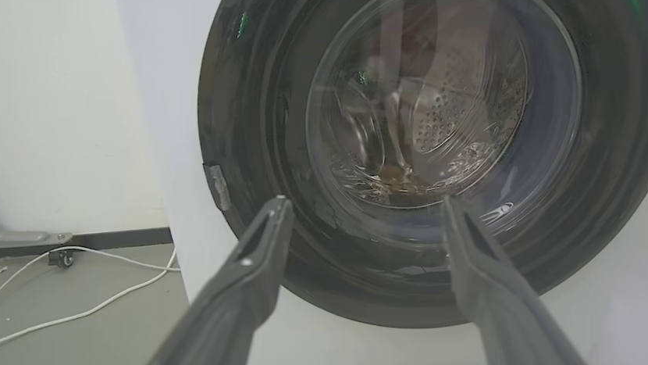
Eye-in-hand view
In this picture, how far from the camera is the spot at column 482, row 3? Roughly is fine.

36cm

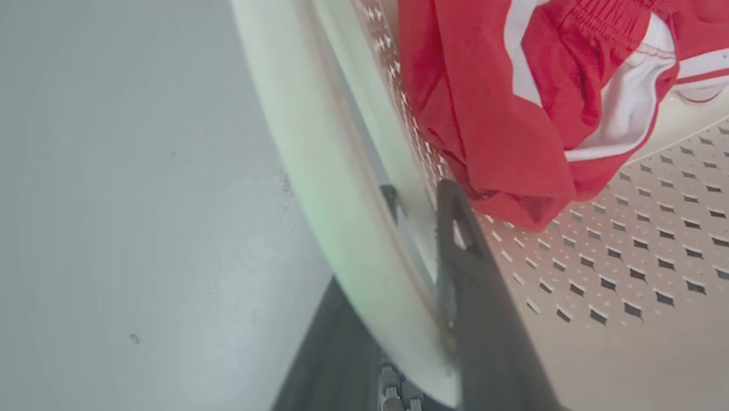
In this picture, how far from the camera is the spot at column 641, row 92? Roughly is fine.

19cm

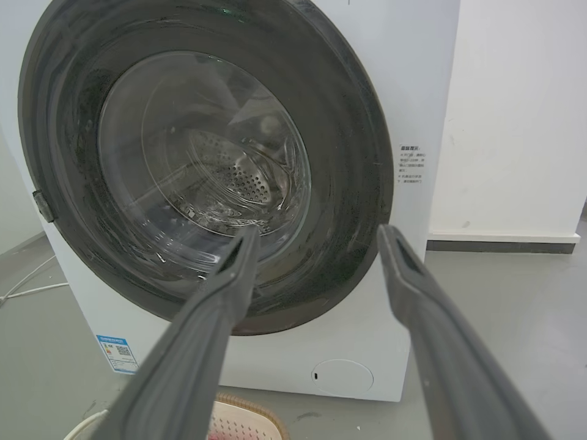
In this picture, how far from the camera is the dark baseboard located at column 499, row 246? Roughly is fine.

102cm

